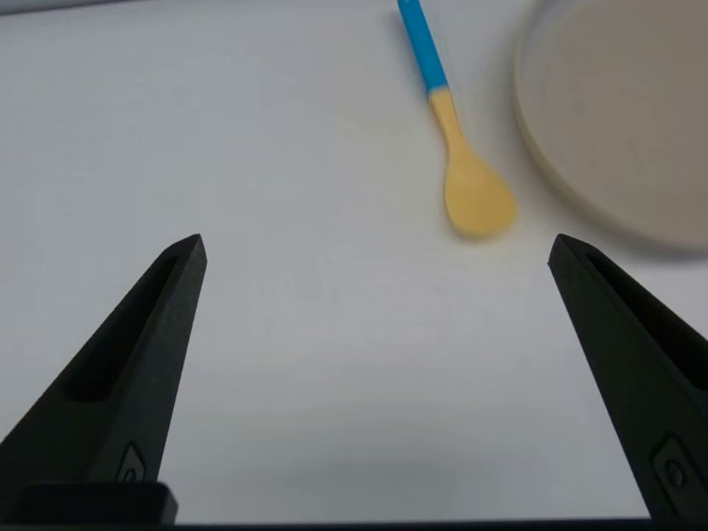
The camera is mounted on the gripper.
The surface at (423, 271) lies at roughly 30 cm from the camera.
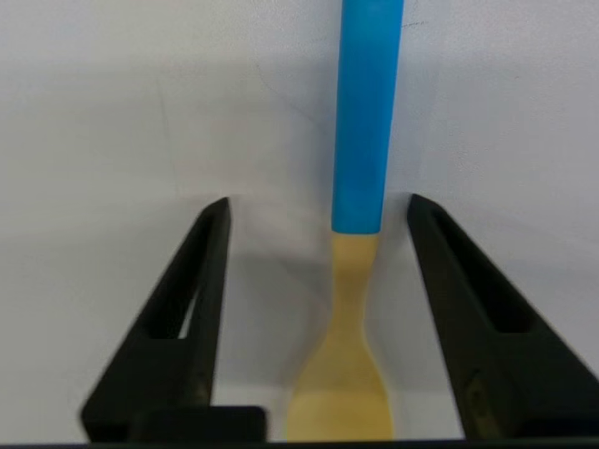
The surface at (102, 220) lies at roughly 14 cm from the camera.
